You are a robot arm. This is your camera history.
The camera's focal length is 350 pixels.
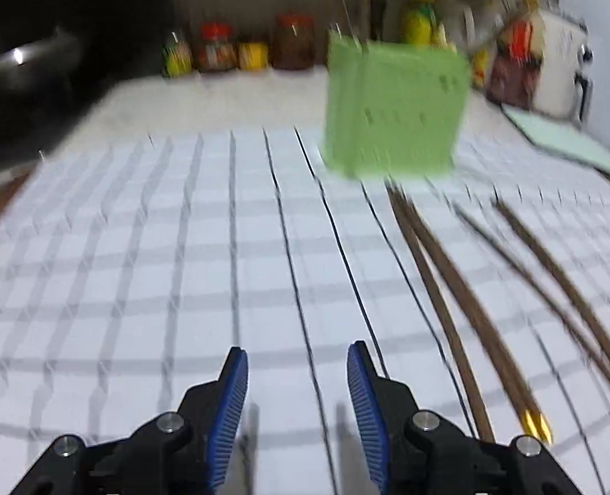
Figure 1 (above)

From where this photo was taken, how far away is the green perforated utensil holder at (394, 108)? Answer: roughly 11.8 inches
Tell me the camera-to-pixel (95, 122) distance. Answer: roughly 19.1 inches
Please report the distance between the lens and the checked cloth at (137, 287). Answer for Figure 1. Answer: roughly 8.5 inches
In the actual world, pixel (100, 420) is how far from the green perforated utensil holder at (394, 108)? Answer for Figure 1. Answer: roughly 12.9 inches
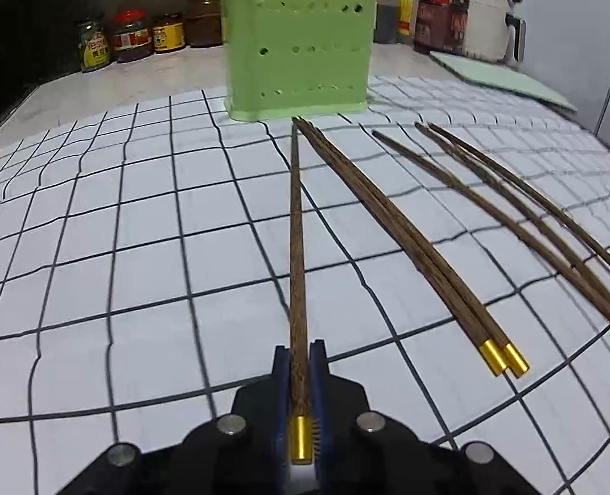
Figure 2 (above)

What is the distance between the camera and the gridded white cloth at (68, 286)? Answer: roughly 5.9 inches
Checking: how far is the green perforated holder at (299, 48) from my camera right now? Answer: roughly 10.6 inches
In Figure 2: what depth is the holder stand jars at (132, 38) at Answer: roughly 21.8 inches
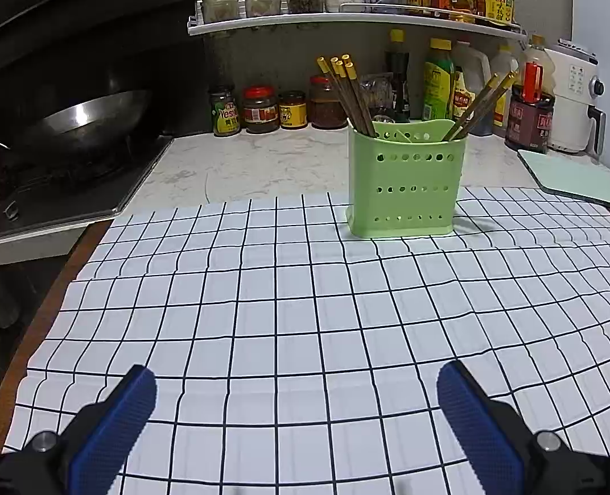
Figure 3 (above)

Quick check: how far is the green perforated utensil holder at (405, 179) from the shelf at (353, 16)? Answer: roughly 18.3 inches
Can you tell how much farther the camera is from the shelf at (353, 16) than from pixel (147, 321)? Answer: roughly 11.3 inches
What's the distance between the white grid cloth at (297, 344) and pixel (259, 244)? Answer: roughly 6.3 inches
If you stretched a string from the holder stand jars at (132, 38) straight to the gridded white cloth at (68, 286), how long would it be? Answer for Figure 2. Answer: roughly 25.5 inches
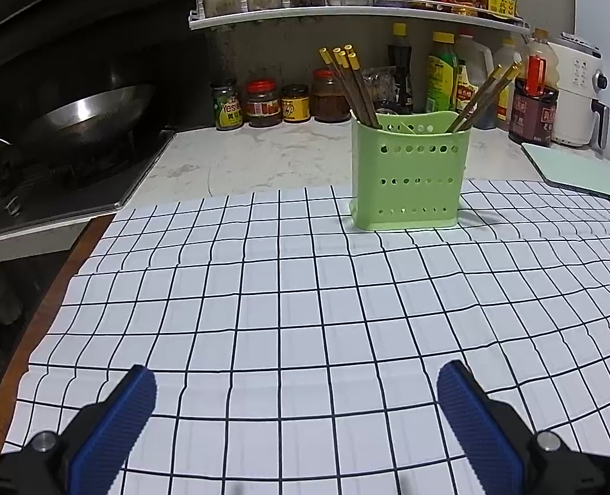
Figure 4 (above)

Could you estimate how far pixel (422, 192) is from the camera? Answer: roughly 15.8 inches
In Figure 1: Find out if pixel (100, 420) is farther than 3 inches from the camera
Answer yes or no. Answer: yes
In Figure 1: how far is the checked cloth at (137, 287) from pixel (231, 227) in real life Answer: roughly 3.4 inches
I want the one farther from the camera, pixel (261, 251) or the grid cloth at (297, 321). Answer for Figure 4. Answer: pixel (261, 251)
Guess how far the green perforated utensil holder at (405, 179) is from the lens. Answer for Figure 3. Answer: roughly 15.4 inches
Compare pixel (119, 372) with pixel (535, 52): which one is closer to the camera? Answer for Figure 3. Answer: pixel (119, 372)
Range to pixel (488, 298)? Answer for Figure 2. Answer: roughly 6.2 inches
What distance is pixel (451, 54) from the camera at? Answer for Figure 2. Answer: roughly 25.0 inches
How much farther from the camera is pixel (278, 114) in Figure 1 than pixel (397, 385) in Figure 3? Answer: 8.7 inches
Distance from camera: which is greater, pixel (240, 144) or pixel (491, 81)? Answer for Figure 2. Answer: pixel (491, 81)
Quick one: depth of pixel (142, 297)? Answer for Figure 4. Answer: roughly 13.7 inches
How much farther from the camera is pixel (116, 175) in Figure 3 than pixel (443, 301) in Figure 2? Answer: 19.8 inches
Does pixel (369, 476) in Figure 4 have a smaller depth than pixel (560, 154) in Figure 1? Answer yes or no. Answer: yes
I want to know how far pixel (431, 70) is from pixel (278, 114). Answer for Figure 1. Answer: roughly 10.1 inches
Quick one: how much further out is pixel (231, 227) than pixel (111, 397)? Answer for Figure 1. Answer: roughly 4.5 inches
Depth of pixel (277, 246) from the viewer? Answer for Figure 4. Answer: roughly 16.0 inches
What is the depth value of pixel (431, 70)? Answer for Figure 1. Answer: roughly 10.9 inches
